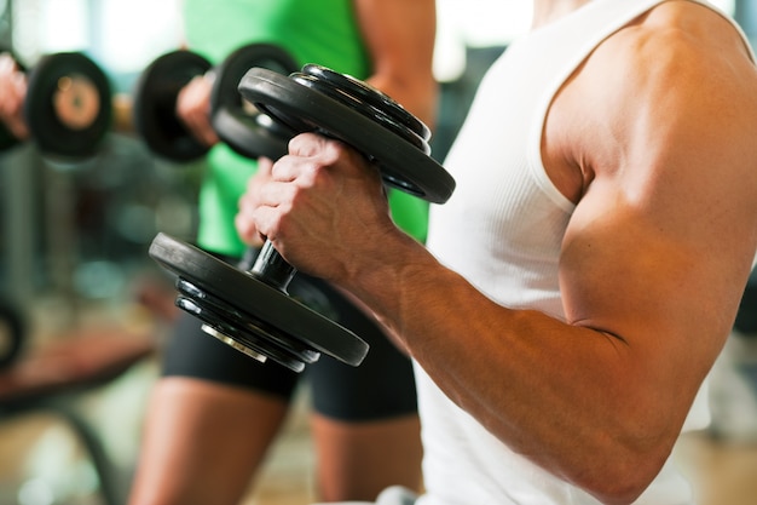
(1) the dumbbell located at x=270, y=277 how wide
Use meters. Reply in plain English.
Solution: It's about 0.21 metres across.
(2) Please tell me whether the black shorts or the dumbbell located at x=270, y=277 is farther from the camera. Reply in plain English.
Solution: That would be the black shorts.
(3) how long is the black shorts actually, not in the image
Use meters. Reply in plain English.
Solution: 0.33 metres.
(4) Roughly how long would you say the black weight plate located at x=258, y=300 is (meters)? Reply in plain English.
Solution: That's around 0.21 metres.
